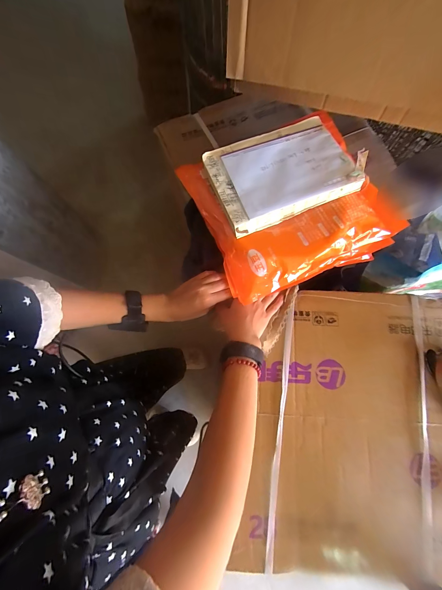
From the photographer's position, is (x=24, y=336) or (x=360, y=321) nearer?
(x=24, y=336)

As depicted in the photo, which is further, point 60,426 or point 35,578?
point 60,426

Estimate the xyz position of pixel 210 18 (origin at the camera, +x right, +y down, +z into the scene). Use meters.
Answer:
(-0.026, -0.681, 0.613)

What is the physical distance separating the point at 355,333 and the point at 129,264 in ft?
4.944

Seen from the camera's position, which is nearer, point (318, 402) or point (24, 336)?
point (24, 336)

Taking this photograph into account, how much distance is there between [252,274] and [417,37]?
13.33 inches

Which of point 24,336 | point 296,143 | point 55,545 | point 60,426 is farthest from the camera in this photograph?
point 296,143

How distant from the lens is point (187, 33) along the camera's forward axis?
0.701m

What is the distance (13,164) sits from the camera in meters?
0.801

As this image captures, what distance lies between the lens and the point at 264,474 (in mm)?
401

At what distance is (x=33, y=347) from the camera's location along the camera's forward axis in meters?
0.310

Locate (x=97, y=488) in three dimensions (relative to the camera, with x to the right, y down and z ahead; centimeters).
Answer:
(-15.6, 24.6, 31.6)

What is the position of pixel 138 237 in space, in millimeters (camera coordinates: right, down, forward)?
(-555, -386, 1675)

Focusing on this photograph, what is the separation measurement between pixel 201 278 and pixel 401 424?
16.47 inches

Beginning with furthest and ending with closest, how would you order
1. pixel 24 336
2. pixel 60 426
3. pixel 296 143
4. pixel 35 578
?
1. pixel 296 143
2. pixel 24 336
3. pixel 60 426
4. pixel 35 578

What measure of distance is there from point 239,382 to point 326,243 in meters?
0.231

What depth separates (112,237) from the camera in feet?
5.322

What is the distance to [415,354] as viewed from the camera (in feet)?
1.460

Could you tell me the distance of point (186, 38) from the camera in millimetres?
718

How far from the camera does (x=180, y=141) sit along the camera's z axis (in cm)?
57.5

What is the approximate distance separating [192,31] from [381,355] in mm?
939

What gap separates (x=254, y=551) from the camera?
386mm

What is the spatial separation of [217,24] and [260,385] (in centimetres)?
85.6
